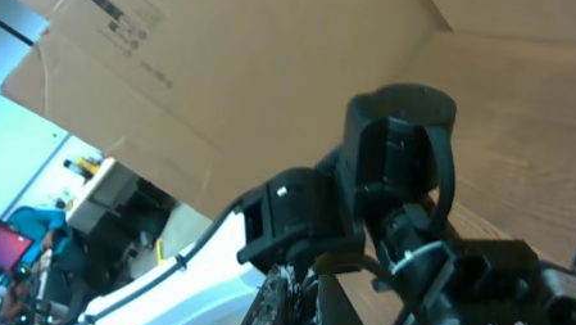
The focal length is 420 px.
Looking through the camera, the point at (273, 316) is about 7.3 cm away.
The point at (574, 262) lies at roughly 54.5 cm from the camera.
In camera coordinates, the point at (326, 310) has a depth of 7.5 cm.
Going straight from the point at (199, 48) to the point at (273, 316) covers 85.7 cm.
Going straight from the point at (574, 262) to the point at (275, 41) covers 69.5 cm.
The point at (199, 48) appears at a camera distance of 86.8 cm.
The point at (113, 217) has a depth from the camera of 353.7 cm.
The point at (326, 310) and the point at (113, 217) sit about 377.1 cm from each other.
